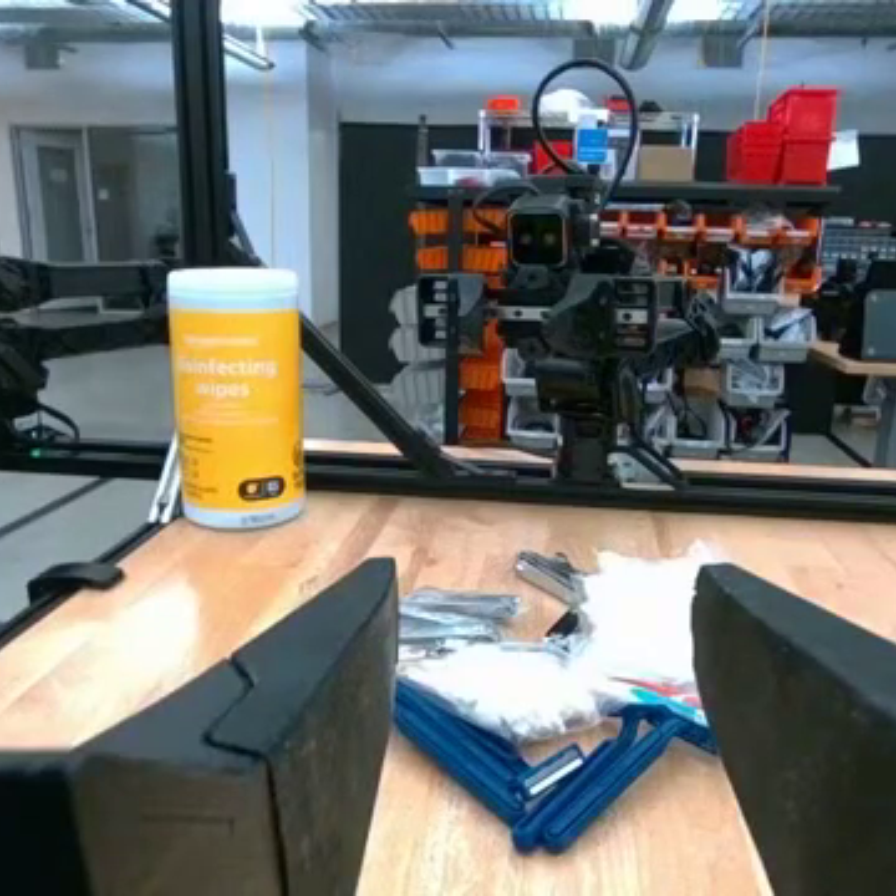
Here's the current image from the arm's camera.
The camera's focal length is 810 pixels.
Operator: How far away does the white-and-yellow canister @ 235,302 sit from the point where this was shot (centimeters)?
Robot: The camera is 64.3 cm from the white-and-yellow canister @ 235,302.
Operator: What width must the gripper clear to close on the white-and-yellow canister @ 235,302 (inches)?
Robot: Probably around 4.1 in.
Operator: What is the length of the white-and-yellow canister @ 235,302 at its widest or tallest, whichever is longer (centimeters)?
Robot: It comes to about 21.5 cm.
